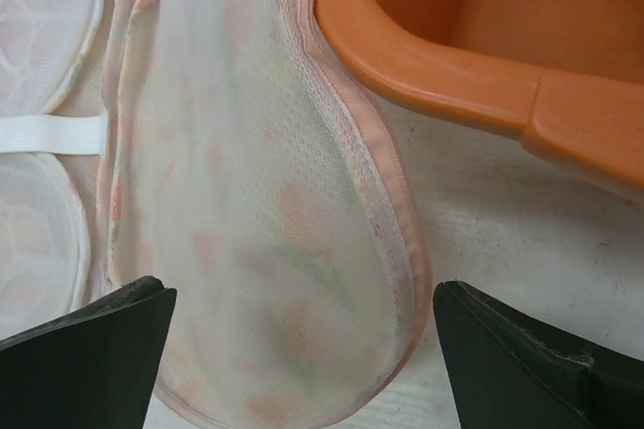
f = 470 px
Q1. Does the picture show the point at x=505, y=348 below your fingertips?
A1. Yes.

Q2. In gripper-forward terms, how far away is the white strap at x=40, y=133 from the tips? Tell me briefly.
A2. 14.7 centimeters or so.

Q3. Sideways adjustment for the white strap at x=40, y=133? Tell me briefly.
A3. Maybe 16.3 centimeters to the left.

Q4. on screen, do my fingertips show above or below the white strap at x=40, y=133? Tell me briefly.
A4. In the photo, the fingertips are below the white strap at x=40, y=133.

